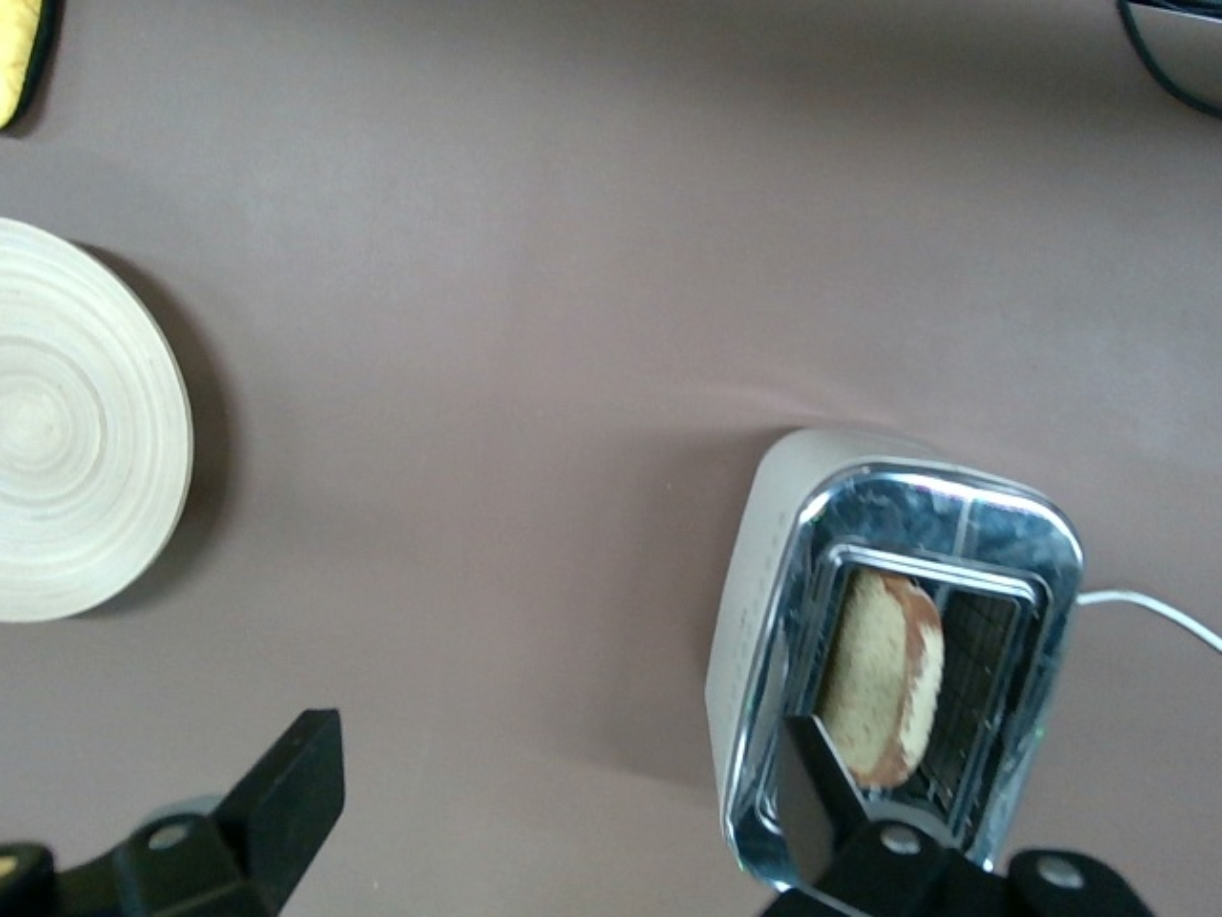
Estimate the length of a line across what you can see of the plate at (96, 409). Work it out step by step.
Actual span ≈ 25.5 cm
Opposite edges: (96, 260), (96, 604)
Span in the image = 604 - 260 = 344 px
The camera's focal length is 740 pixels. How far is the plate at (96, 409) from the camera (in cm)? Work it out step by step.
Depth = focal length · actual span / span in the image = 740 · 25.5 / 344 = 54.9 cm
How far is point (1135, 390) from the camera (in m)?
0.525
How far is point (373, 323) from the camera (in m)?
0.546
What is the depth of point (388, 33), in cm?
51.5
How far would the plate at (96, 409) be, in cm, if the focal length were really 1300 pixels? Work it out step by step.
Depth = focal length · actual span / span in the image = 1300 · 25.5 / 344 = 96.4 cm
